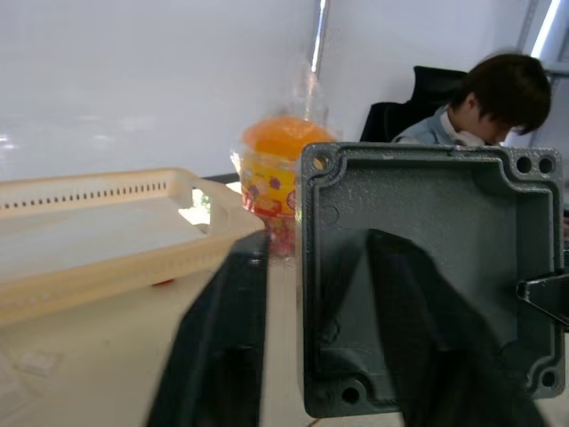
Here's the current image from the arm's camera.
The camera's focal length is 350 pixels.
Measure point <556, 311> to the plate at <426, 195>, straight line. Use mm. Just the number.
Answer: 53
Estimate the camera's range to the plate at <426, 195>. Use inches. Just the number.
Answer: 4.2
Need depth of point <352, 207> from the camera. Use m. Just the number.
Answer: 0.102
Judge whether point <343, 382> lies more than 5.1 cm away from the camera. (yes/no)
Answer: Yes.
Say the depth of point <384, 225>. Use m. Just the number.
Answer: 0.104
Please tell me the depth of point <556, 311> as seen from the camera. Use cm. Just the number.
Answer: 10.5
